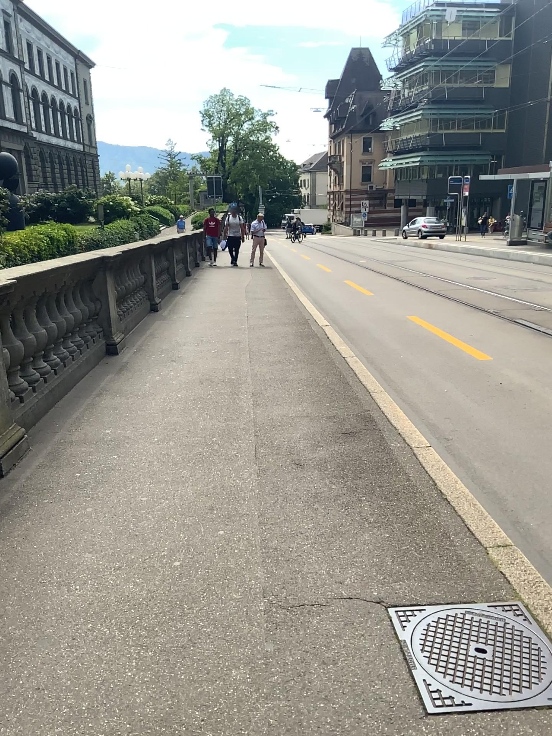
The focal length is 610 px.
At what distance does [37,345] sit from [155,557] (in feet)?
7.57

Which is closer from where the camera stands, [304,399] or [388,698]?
[388,698]

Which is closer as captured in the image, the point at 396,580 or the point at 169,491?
the point at 396,580

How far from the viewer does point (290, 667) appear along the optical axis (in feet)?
6.57

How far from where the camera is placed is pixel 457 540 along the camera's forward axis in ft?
9.24

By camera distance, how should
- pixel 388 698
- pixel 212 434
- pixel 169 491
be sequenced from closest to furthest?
1. pixel 388 698
2. pixel 169 491
3. pixel 212 434

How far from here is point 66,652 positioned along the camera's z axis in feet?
6.72

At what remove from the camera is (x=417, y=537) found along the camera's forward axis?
2.83 m

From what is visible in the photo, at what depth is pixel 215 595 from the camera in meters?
2.38

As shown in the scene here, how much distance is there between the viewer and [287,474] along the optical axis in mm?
3508

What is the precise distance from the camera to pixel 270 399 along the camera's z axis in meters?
4.81

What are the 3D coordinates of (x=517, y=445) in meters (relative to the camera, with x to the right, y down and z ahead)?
(1.67, 0.59, 4.21)

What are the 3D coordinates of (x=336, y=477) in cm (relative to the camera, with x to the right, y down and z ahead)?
(35, 67, 348)

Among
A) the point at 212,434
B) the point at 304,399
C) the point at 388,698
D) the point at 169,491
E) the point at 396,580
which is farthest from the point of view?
the point at 304,399

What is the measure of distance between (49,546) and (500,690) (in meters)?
1.89

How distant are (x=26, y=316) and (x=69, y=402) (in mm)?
687

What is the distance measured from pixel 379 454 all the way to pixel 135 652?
2.13m

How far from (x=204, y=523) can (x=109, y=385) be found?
229cm

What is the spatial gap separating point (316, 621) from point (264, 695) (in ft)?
1.30

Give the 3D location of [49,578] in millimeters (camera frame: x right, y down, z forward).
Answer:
(-914, 882, 2475)

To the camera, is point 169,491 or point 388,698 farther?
point 169,491

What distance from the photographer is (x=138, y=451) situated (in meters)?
3.79

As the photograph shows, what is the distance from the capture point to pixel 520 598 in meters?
2.38
